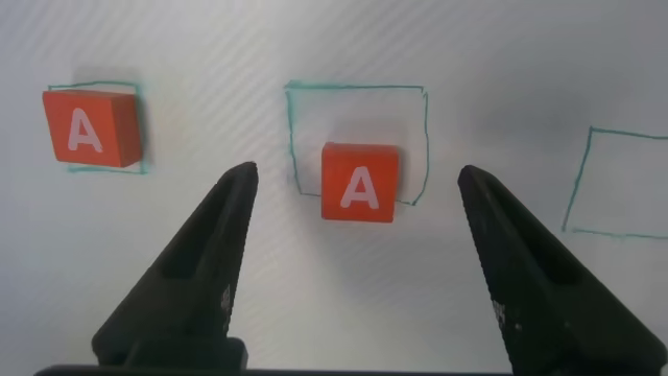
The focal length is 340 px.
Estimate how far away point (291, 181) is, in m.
0.153
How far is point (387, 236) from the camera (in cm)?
15.8
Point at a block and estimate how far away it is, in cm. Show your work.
Pixel: (91, 116)
Endpoints: (92, 91), (92, 164)
Span in the image = 164 - 91 = 73 px
Real span ≈ 3.0 cm
Depth = focal length · real span / span in the image = 340 · 3.0 / 73 = 14.0 cm
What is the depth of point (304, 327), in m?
0.181
